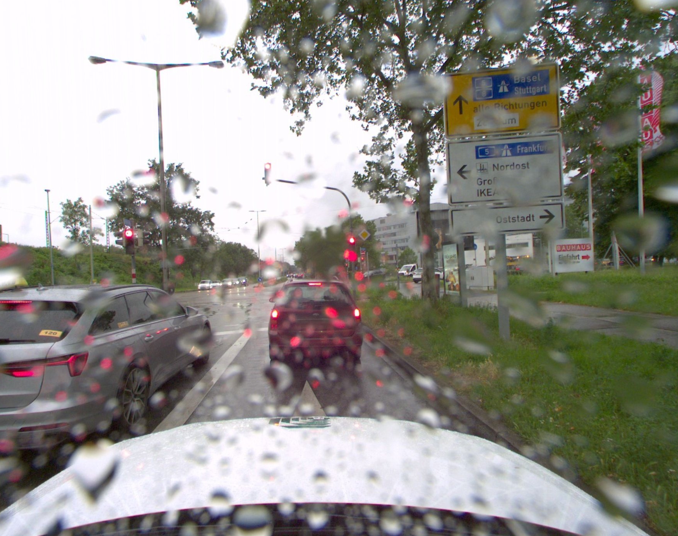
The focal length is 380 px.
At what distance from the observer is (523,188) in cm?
714

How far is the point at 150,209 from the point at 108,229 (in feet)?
25.8

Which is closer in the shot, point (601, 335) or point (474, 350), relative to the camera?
point (474, 350)

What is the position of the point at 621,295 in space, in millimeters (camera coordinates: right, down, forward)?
(9400, 936, 13929)

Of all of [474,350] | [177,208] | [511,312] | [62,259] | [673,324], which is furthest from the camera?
[177,208]

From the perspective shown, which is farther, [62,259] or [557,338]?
[62,259]

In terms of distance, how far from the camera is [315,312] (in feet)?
20.3

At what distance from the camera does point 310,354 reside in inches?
240

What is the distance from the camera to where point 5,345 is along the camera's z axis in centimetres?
261

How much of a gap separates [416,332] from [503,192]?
10.5 ft

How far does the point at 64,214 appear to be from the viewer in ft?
136

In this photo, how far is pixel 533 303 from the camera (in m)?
14.5

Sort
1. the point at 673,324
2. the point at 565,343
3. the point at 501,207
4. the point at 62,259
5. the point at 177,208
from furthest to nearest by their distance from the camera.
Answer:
the point at 177,208 > the point at 62,259 > the point at 673,324 > the point at 501,207 > the point at 565,343

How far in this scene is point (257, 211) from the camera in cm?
5025

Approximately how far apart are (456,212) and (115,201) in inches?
2454

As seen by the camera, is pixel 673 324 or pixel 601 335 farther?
pixel 673 324

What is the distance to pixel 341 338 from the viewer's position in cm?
615

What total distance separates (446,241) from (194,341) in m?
4.81

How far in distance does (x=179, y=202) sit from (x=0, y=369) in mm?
69273

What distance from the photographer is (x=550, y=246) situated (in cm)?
2460

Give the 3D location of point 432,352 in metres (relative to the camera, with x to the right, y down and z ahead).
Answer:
(1.70, 1.56, 7.24)

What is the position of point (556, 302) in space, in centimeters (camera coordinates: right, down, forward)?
(778, 124, 1472)

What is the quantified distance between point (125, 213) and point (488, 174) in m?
65.6
